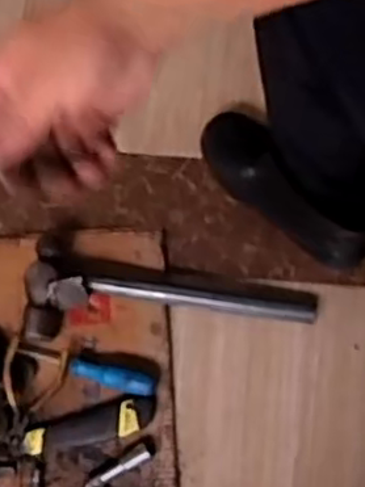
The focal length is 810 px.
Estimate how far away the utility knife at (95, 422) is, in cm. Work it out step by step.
Edge pixels: (20, 450), (156, 407)
Real size across the line of sight ≈ 15.9 cm
Size in the image = sqrt((156 - 20)^2 + (450 - 407)^2) = 143 px
Depth = focal length * real size / size in the image = 810 * 15.9 / 143 = 90.1 cm
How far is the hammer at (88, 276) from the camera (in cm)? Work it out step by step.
Edge pixels: (25, 293), (315, 294)
Real size across the line of sight ≈ 33.2 cm
Size in the image = sqrt((315 - 25)^2 + (294 - 293)^2) = 290 px
Depth = focal length * real size / size in the image = 810 * 33.2 / 290 = 92.7 cm
